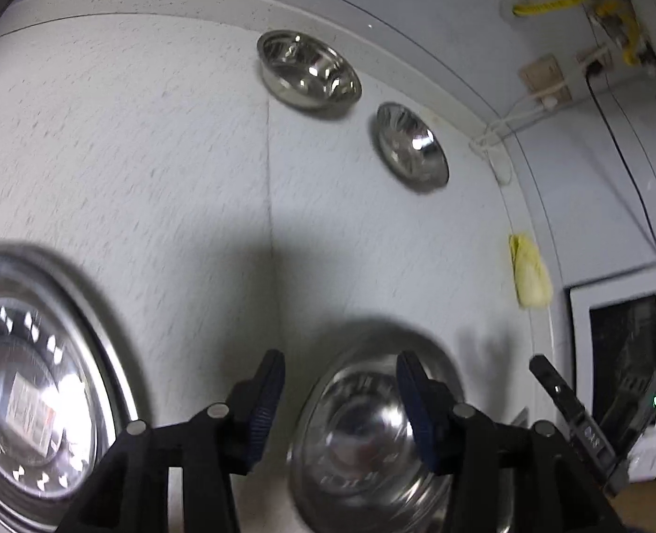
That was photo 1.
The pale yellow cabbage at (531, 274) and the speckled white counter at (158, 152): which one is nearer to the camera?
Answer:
The speckled white counter
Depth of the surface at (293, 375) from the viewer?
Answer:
8.4 inches
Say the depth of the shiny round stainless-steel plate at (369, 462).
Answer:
8.7 inches
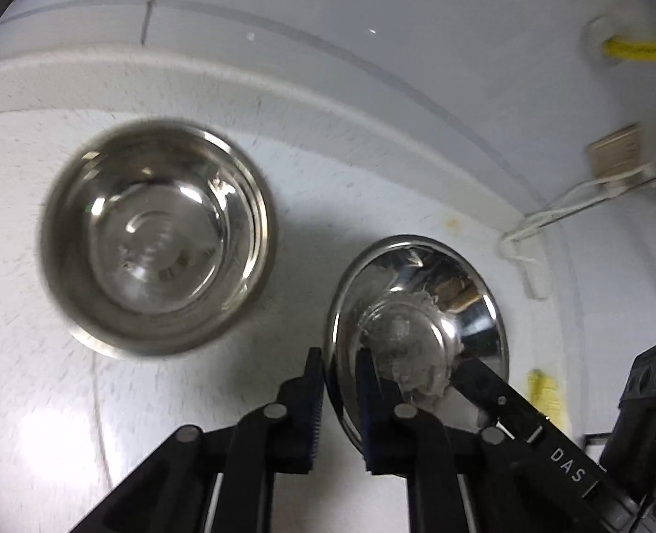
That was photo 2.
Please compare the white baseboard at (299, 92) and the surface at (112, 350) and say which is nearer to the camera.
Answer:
The surface at (112, 350)
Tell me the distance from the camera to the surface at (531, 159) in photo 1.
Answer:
18.7 inches
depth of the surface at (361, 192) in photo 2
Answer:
10.1 inches
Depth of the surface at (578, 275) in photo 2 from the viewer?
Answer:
12.5 inches
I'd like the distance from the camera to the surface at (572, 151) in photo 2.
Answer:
8.0 inches
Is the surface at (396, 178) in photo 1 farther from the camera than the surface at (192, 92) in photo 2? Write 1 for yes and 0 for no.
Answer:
1
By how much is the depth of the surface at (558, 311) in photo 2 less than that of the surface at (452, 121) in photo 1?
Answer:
6.0 inches
